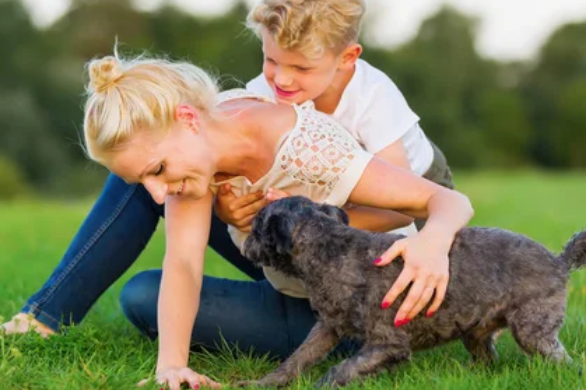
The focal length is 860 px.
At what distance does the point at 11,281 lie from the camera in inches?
269

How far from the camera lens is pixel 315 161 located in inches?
164

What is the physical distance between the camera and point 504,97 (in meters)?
49.0

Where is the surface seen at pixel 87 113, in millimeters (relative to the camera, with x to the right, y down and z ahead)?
(-1000, -394, 4136)

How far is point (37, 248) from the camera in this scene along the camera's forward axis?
972 cm

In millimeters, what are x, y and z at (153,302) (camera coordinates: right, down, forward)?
(-770, 593, 4713)

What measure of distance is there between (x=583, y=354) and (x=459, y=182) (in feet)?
76.1

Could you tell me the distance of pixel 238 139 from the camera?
432 cm

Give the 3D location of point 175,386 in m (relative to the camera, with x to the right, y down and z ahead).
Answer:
(-0.54, 0.88, 3.97)

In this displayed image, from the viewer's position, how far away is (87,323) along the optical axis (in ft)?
16.7

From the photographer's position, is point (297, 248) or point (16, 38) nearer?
point (297, 248)

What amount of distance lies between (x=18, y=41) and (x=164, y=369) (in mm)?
43587

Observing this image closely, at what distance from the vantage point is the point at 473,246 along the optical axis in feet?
13.2

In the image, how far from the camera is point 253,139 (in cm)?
433

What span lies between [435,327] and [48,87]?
42.5 m

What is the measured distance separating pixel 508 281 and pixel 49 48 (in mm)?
45065

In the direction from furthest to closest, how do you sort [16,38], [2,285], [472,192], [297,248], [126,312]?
[16,38] → [472,192] → [2,285] → [126,312] → [297,248]

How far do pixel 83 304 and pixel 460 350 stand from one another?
7.16 feet

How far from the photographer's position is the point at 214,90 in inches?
173

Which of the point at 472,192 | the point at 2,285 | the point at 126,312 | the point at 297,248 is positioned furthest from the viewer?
the point at 472,192

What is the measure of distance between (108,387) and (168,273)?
31.5 inches

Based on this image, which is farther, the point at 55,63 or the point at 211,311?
the point at 55,63

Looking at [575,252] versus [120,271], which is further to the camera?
[120,271]
